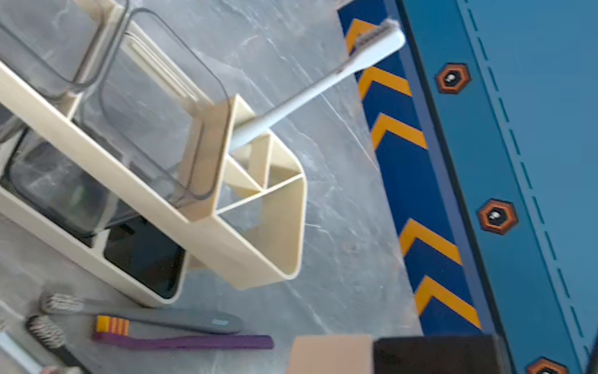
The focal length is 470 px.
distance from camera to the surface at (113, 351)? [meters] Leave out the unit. 0.279
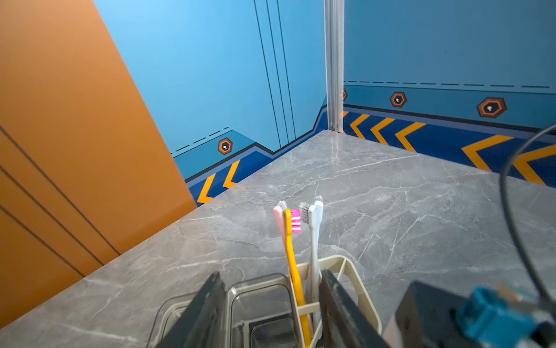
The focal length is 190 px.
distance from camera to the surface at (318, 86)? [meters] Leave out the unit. 0.702
